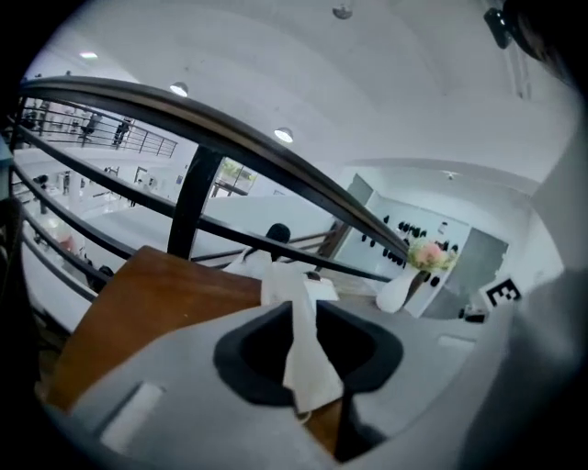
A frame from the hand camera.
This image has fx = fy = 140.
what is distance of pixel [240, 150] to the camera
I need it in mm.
Approximately 318 mm.
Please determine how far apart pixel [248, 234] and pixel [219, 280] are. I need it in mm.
I'd say 176 mm.
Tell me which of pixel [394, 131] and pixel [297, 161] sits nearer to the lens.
Pixel [297, 161], I think.
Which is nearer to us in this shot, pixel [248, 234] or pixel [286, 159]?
That would be pixel [286, 159].
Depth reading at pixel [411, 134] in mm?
About 1457 mm from the camera.
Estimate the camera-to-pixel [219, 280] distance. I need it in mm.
307 mm.
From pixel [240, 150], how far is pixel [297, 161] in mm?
About 163 mm, straight-line.
